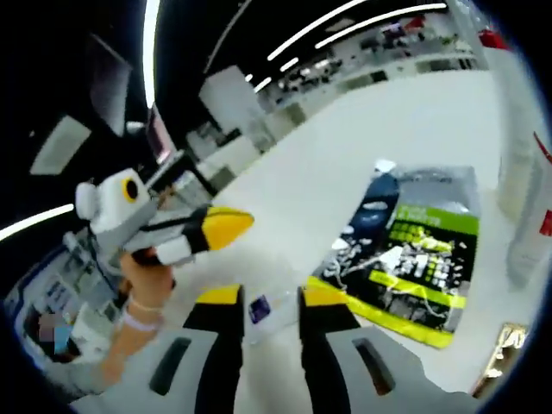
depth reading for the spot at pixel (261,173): 43.9 cm.
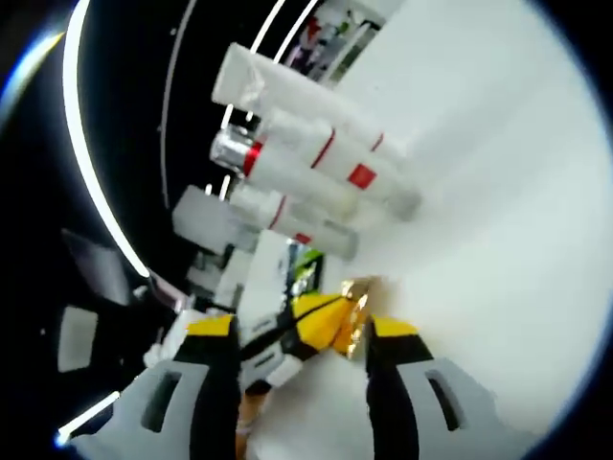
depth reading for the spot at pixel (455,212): 10.1 cm.
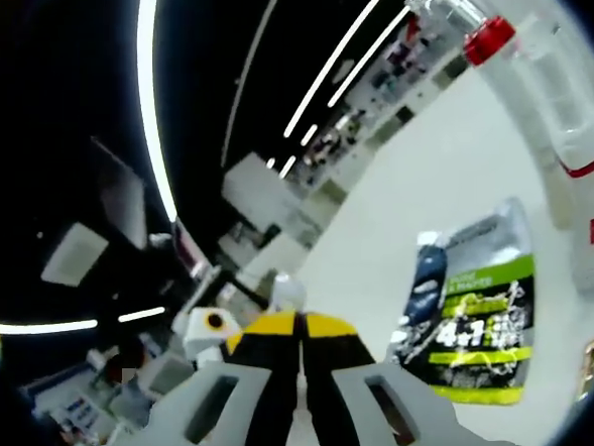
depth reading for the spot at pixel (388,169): 55.2 cm.
